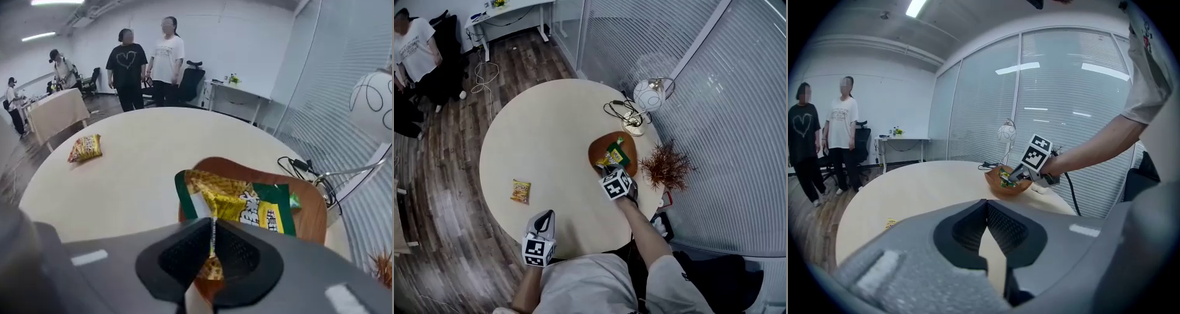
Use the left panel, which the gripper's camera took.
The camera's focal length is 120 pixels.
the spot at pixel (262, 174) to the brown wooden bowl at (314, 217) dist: 127 millimeters.
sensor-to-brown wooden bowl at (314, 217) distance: 127 millimeters.
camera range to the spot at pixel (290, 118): 870 millimeters.
